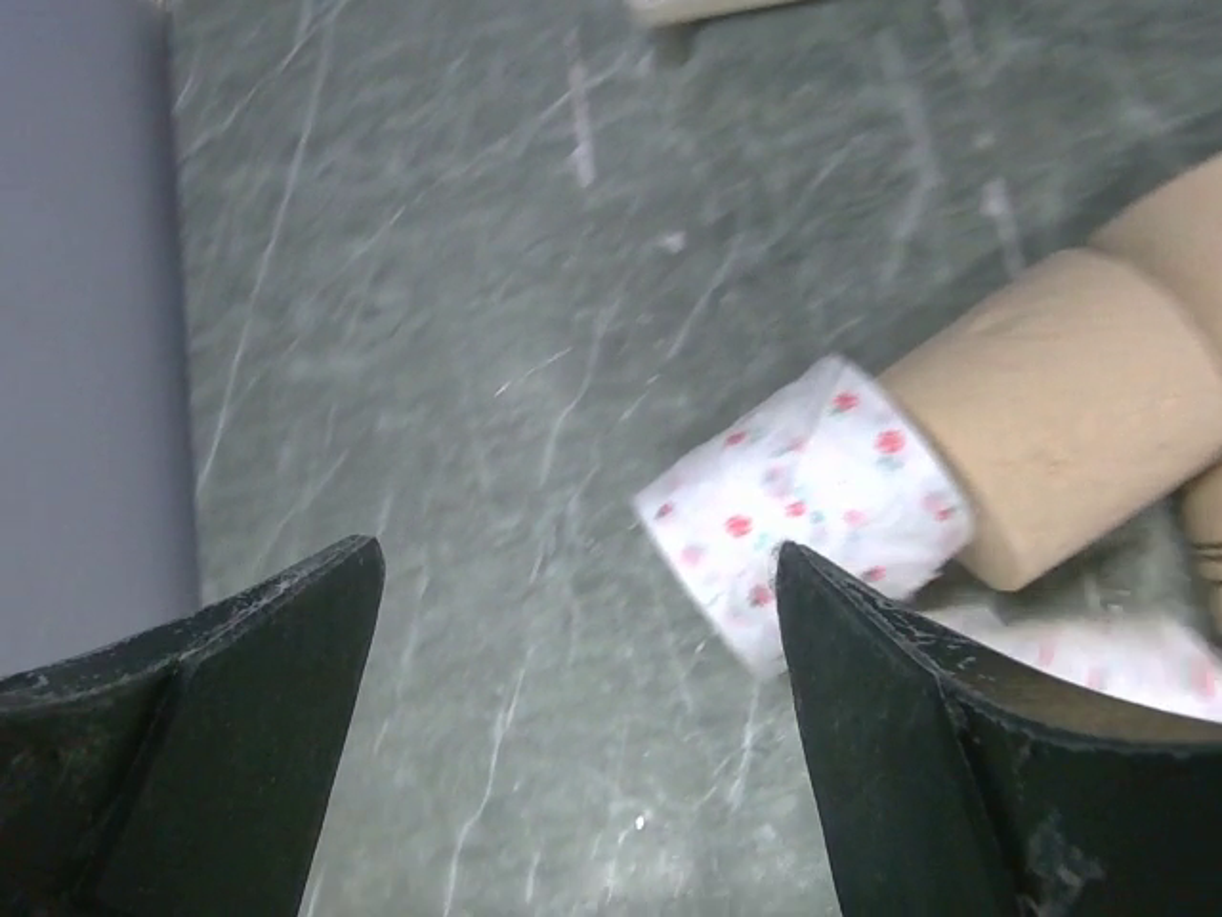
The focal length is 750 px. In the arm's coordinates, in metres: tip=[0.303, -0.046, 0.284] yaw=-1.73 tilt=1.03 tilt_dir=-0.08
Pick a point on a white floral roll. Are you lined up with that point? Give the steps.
White floral roll: at (825, 469)
Going straight down, the gripper lands at: (674, 571)
Error right in the picture ≈ 0.062 m
Error up in the picture ≈ 0.041 m
Picture right, in the arm's axes = (cos(yaw), sin(yaw)) = (cos(-1.73), sin(-1.73)) = (-0.159, -0.987)
Picture up, in the arm's axes = (-sin(yaw), cos(yaw)) = (0.987, -0.159)
Move = error right × picture right + error up × picture up = 0.062 × (-0.159, -0.987) + 0.041 × (0.987, -0.159) = (0.031, -0.068) m
New position = tip + move = (0.303, -0.046) + (0.031, -0.068) = (0.334, -0.114) m
Distance to move = √(0.031² + (-0.068)²) = 0.075 m
Lined up (within 0.02 m)? 0.075 ≥ 0.02, so no
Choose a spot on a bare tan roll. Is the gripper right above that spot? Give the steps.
Bare tan roll: at (1169, 234)
Going straight down, the gripper lands at: (674, 571)
Error right in the picture ≈ 0.212 m
Error up in the picture ≈ 0.142 m
Picture right, in the arm's axes = (cos(yaw), sin(yaw)) = (cos(-1.73), sin(-1.73)) = (-0.159, -0.987)
Picture up, in the arm's axes = (-sin(yaw), cos(yaw)) = (0.987, -0.159)
Move = error right × picture right + error up × picture up = 0.212 × (-0.159, -0.987) + 0.142 × (0.987, -0.159) = (0.106, -0.232) m
New position = tip + move = (0.303, -0.046) + (0.106, -0.232) = (0.409, -0.278) m
Distance to move = √(0.106² + (-0.232)²) = 0.255 m
Lined up (within 0.02 m)? 0.255 ≥ 0.02, so no
